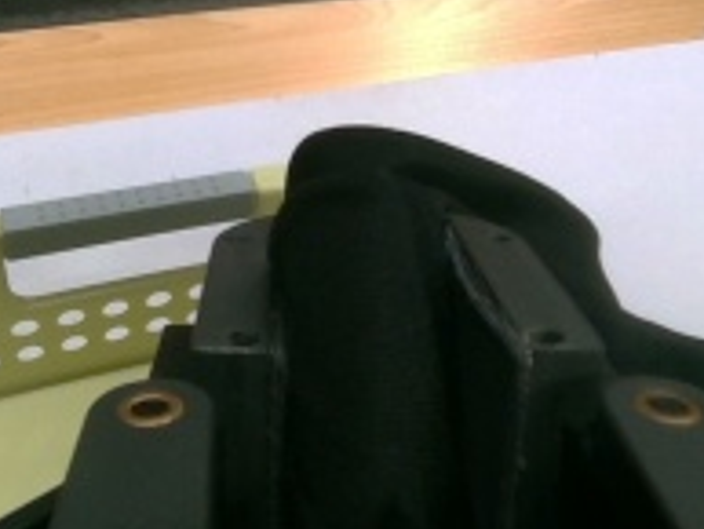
How much farther from the viewer is the grey handle at (125, 213) than the cloth at (366, 348) (cm)?
Answer: About 14.1cm further away.
I want to know how far the surface at (23, 220) is from the camera. I need it in cm.
Answer: Close to 22.3cm.
What's the z-distance of the surface at (1, 497) from the camera (cm)?
Answer: 25.4cm, roughly.
Based on this photo, what's the distance between the cloth at (366, 348) and the grey handle at (125, 213) (cm)?
Answer: Roughly 15.9cm in a straight line.
is the surface at (242, 187) closer than 11cm to the camera
Answer: no
what depth is the surface at (227, 34) at
I need it in cm.
Answer: Close to 44.7cm.
Can you tell me which is farther away, the surface at (421, 311) or the surface at (12, 151)?
Answer: Probably the surface at (12, 151).
